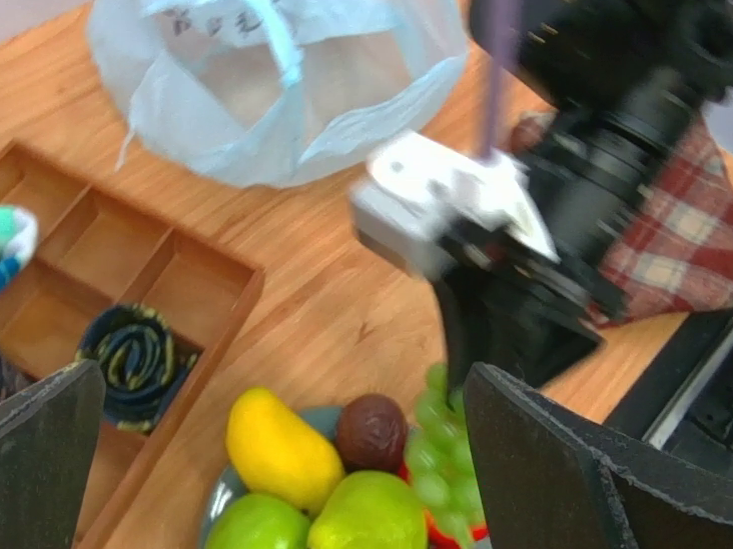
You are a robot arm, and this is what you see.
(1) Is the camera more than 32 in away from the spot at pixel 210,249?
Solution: no
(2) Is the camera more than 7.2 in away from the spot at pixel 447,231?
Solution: yes
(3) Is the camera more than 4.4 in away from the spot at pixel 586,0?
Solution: yes
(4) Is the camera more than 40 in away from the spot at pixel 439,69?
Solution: no
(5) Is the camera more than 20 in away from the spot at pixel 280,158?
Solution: no
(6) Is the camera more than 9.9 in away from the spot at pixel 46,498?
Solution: no
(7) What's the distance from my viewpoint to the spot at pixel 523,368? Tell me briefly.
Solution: Estimated at 12.6 in.
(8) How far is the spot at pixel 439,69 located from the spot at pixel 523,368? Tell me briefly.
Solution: Around 14.7 in, point to point.
